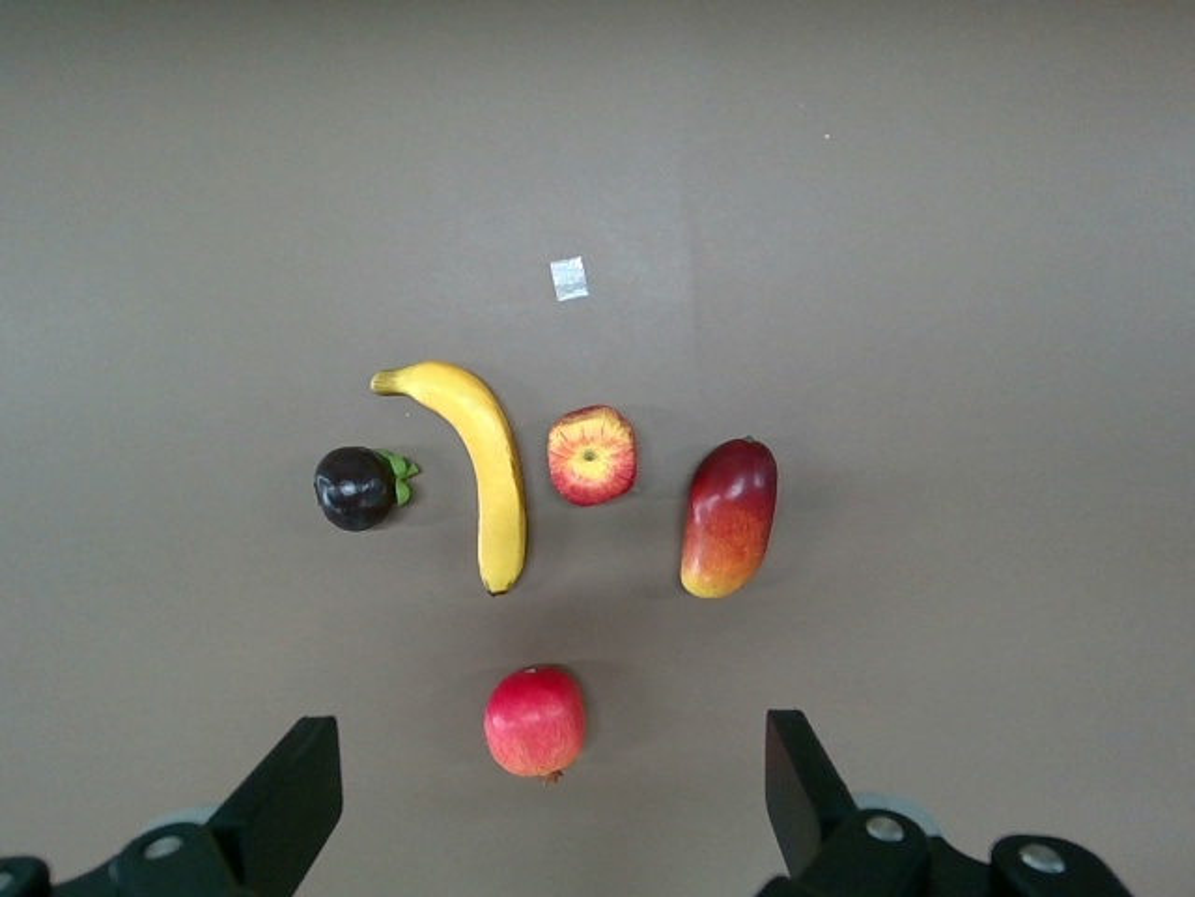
**As the camera sees it, how much left or right, up or down, and forward or back does the apple at (590, 440) need to travel to get to the long yellow banana at (441, 387)?**
Left by 10.9 centimeters, up by 3.9 centimeters and forward by 2.6 centimeters

**is the apple narrow enough for a gripper opening of 2 centimeters? Return a boolean.**
False

**width of the dark-red mango-like fruit at (732, 490) less than 3 centimeters? Return a boolean.**
False

**Look at the dark-red mango-like fruit at (732, 490): is the long yellow banana to its left or its right in the photo?**
Left

